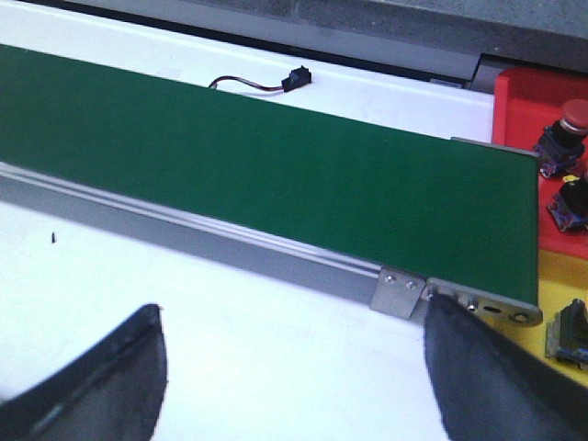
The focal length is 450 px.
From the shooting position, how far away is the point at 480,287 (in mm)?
322

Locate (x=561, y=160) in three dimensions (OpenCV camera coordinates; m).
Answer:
(0.266, -0.049, 0.448)

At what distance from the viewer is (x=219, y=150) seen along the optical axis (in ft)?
1.322

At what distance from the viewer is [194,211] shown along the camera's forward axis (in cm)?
36.3

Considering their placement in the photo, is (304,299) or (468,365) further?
(304,299)

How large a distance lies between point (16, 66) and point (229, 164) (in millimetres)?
273

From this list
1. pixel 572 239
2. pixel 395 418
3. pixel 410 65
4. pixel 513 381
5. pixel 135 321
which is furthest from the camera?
pixel 410 65

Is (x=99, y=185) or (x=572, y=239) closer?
(x=99, y=185)

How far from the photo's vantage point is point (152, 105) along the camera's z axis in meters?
0.439

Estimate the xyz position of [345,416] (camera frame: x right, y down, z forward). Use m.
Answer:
(0.041, 0.153, 0.338)

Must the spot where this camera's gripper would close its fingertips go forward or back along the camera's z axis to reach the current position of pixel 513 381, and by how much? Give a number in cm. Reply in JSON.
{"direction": "back", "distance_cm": 4.0}

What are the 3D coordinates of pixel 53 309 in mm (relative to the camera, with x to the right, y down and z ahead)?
(-203, 85, 390)

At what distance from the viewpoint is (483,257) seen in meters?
0.337

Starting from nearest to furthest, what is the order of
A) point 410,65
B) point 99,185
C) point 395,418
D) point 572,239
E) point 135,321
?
point 135,321 → point 395,418 → point 99,185 → point 572,239 → point 410,65

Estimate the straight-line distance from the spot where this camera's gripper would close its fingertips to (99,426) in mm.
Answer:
52

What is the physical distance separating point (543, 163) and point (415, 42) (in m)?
0.198

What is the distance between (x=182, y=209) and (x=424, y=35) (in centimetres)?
35.0

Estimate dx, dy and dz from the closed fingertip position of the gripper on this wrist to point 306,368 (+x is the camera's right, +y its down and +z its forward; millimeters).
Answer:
(9, 94, 242)

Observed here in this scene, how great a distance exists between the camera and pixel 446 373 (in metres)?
0.104

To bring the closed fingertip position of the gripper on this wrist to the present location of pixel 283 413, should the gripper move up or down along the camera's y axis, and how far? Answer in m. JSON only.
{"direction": "down", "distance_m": 0.120}

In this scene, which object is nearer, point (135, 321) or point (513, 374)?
point (513, 374)

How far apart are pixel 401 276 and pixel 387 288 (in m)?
0.023

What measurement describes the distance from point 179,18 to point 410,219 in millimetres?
448

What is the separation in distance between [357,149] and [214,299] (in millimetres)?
183

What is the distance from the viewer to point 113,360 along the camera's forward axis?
3.41 inches

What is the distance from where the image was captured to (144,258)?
1.376 ft

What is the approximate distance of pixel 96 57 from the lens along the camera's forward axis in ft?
1.967
